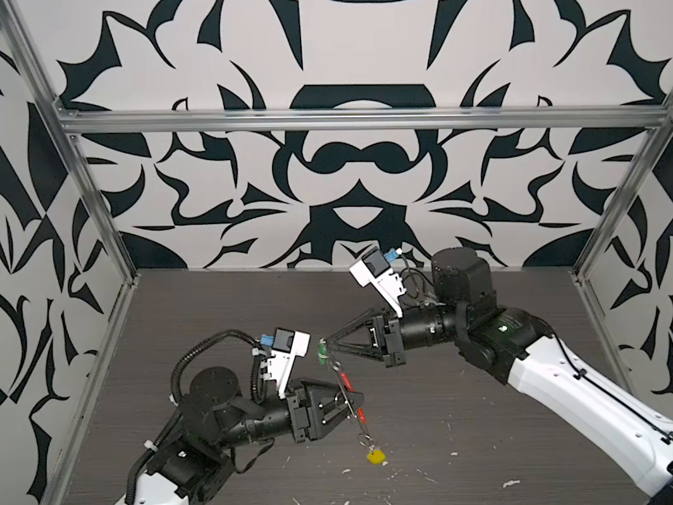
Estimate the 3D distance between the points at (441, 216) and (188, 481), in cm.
86.3
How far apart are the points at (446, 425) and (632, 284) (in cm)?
55.2
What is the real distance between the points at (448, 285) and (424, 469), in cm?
45.6
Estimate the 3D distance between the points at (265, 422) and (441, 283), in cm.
28.2
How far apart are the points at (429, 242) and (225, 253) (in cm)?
52.4
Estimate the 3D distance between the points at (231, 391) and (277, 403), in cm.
8.5
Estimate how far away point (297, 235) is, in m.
1.198
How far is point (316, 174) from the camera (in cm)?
107.3
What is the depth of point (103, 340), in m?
1.162
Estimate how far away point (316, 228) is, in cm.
117.8
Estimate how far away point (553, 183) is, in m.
1.089
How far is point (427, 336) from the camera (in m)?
0.618
